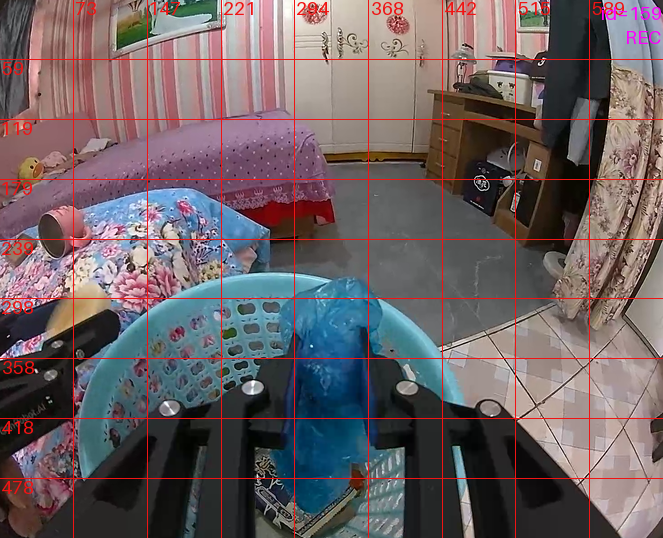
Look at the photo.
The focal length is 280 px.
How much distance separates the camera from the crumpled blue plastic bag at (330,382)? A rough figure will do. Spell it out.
Ten centimetres

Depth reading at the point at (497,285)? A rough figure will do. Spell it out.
Ninety-nine centimetres

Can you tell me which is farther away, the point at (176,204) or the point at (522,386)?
The point at (522,386)

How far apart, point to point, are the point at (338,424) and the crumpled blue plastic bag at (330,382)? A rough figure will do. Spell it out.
Two centimetres

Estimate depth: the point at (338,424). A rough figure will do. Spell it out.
Ten centimetres

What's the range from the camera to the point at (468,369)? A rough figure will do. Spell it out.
Sixty-nine centimetres

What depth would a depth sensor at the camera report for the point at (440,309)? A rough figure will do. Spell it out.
Eighty-nine centimetres

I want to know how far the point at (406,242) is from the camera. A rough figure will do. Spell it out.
One hundred twenty-five centimetres

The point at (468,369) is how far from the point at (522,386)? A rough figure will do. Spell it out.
Nineteen centimetres

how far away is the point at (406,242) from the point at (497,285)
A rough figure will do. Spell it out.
Forty-six centimetres

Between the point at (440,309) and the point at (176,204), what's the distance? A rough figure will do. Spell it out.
Eighty-four centimetres

